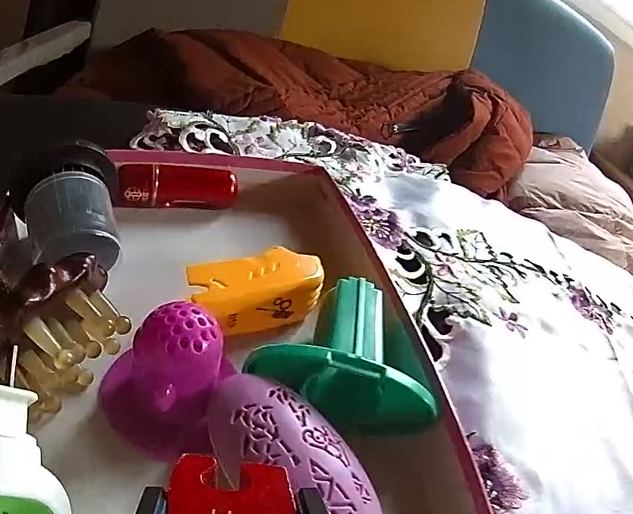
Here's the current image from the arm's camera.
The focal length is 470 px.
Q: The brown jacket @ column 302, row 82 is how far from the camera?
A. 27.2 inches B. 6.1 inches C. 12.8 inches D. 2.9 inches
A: A. 27.2 inches
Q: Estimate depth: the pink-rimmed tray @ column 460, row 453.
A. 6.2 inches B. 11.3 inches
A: A. 6.2 inches
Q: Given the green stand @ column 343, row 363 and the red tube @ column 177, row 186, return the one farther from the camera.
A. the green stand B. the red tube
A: B. the red tube
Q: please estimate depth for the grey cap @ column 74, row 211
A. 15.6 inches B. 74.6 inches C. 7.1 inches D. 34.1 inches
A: C. 7.1 inches
